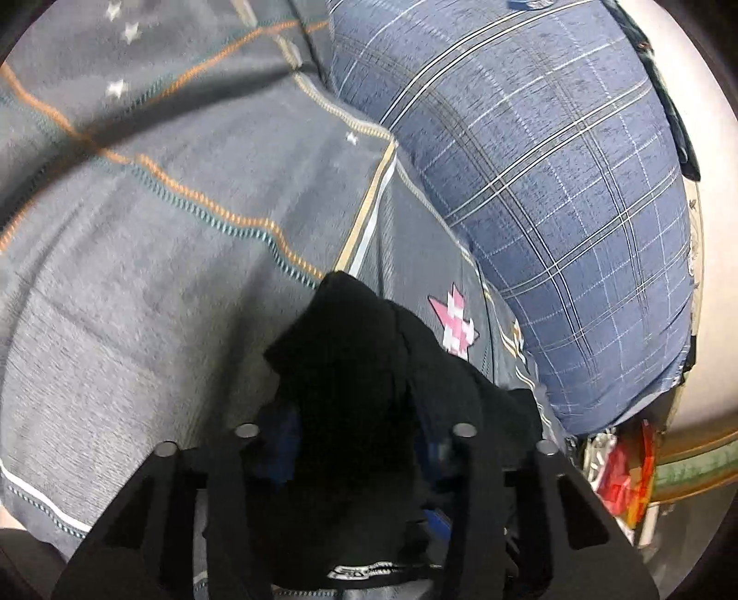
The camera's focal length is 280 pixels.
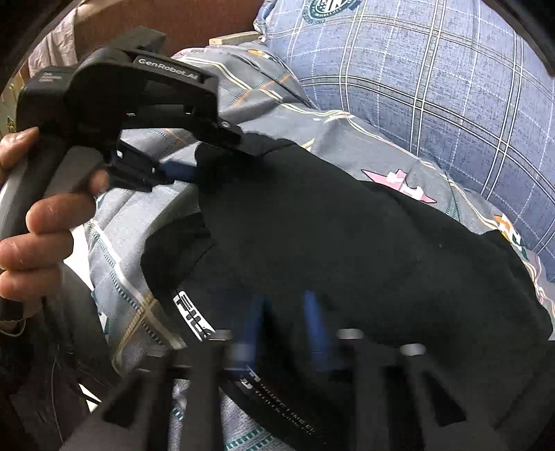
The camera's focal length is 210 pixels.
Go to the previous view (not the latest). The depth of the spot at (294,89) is 223 mm.
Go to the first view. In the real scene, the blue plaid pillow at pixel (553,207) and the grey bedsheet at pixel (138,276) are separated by 428 mm, point to point.
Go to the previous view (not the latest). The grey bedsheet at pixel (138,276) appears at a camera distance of 111 mm.
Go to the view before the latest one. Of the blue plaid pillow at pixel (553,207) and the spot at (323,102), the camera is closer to the spot at (323,102).
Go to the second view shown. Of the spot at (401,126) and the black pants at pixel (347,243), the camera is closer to the black pants at pixel (347,243).
